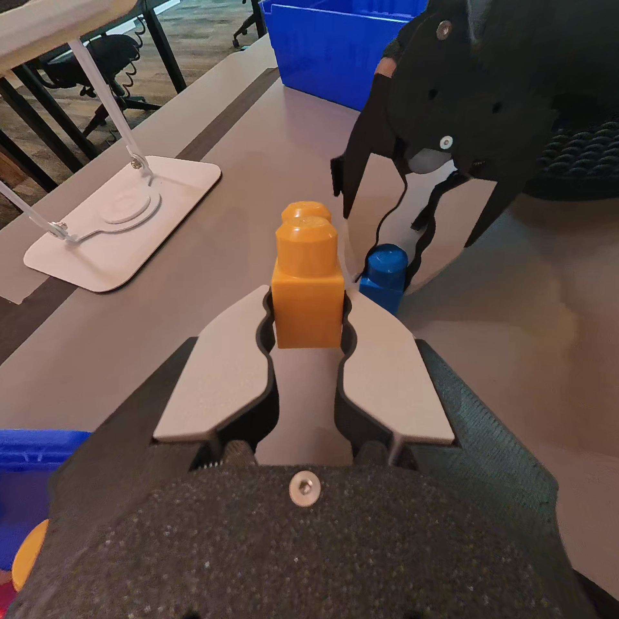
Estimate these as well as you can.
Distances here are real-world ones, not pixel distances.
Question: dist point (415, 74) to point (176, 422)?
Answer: approx. 16.8cm

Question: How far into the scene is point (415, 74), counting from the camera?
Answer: approx. 12.0cm

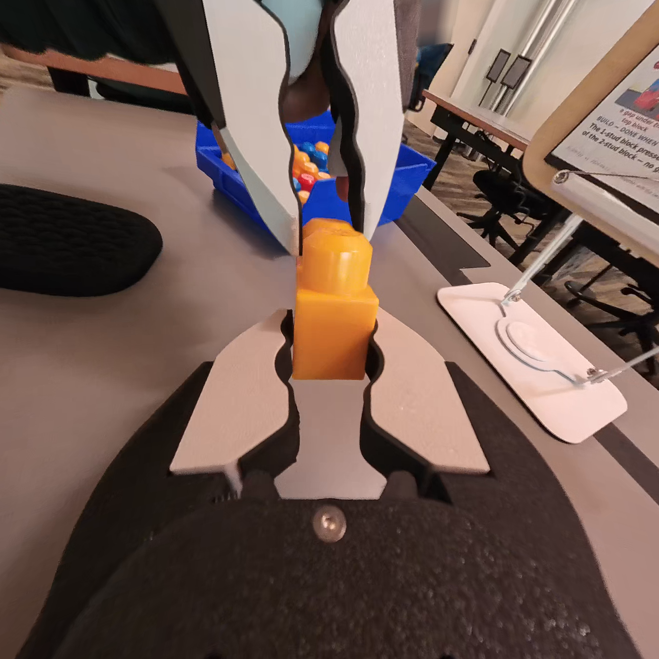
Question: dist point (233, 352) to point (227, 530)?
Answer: approx. 5.8cm

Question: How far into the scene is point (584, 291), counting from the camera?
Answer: approx. 225.0cm

